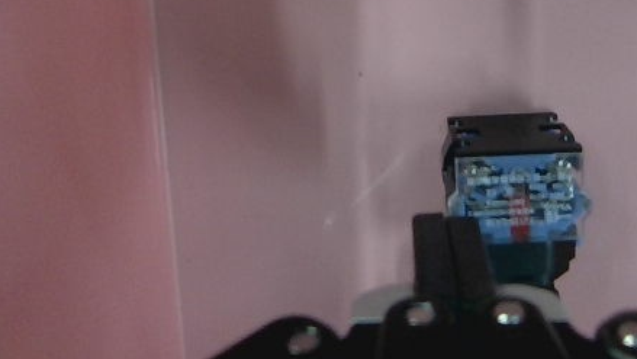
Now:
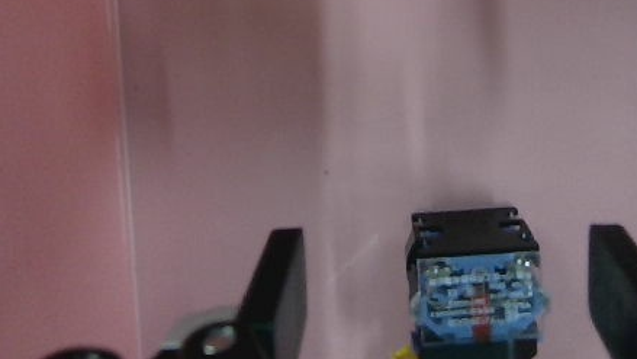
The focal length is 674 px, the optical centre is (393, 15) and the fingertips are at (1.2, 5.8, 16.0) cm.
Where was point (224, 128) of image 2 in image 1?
[256, 29]
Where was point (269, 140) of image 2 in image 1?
[303, 43]
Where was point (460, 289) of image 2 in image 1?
[499, 189]
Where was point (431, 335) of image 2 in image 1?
[468, 234]
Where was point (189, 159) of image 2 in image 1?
[220, 57]
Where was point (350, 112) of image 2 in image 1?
[386, 14]
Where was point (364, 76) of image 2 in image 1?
out of view
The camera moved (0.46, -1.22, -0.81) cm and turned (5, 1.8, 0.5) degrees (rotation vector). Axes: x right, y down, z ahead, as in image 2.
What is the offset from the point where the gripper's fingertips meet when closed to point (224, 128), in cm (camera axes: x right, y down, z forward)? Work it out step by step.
In image 1: (256, 29)
Lens distortion: small
Without the rotation = (256, 29) rotated by (-5, -1.8, -0.5) degrees = (233, 90)
Parallax in y = 90 − 128 = -38 px
Pixels from centre = 90 − 15 = 75 px
Depth = (focal length × move down − pixels from centre × move ahead) ÷ parallax = (674 × (-1.22) − 75 × (-0.81)) ÷ (-38) = (-822.28 − (-60.75)) ÷ (-38) = -761.53 ÷ (-38) = 20.0 cm
Right of the camera = (x − centre x) × depth ÷ focal length = (224 − 393) × 20.0 ÷ 674 = -5.0 cm
Down from the camera = (y − centre y) × depth ÷ focal length = (128 − 15) × 20.0 ÷ 674 = 3.4 cm
Offset = (right, down, depth) − fingertips = (-5.0, 3.4, 20.0) − (1.2, 5.8, 16.0) = (-6.2, -2.4, 4.0) cm
Would the fingertips close on that exact spot? no
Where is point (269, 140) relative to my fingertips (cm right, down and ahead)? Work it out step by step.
In image 1: (303, 43)
Lens distortion: small
Without the rotation = (303, 43) rotated by (-5, -1.8, -0.5) degrees = (281, 103)
Parallax in y = 103 − 140 = -37 px
Pixels from centre = 103 − 15 = 88 px
Depth = (focal length × move down − pixels from centre × move ahead) ÷ parallax = (674 × (-1.22) − 88 × (-0.81)) ÷ (-37) = (-822.28 − (-71.28)) ÷ (-37) = -751 ÷ (-37) = 20.3 cm
Right of the camera = (x − centre x) × depth ÷ focal length = (269 − 393) × 20.3 ÷ 674 = -3.7 cm
Down from the camera = (y − centre y) × depth ÷ focal length = (140 − 15) × 20.3 ÷ 674 = 3.8 cm
Offset = (right, down, depth) − fingertips = (-3.7, 3.8, 20.3) − (1.2, 5.8, 16.0) = (-4.9, -2.0, 4.3) cm
Would the fingertips close on that exact spot? no
